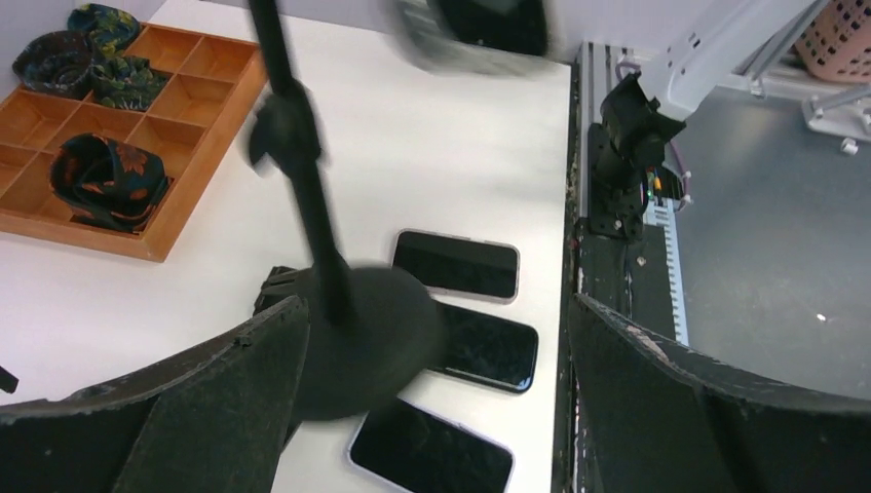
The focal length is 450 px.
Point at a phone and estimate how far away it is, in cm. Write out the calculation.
Position in the image: (463, 267)
Endpoints: (392, 256), (517, 276)
Size in the image = sqrt((517 - 392)^2 + (276 - 256)^2) = 127 px
Physical size: about 14.8 cm
Distance from the camera = focal length * physical size / size in the image = 450 * 14.8 / 127 = 52.4 cm
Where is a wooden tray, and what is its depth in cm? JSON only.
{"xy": [186, 128], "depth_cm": 55.9}
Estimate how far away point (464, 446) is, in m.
0.422
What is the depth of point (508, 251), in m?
0.537
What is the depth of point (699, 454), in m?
0.072
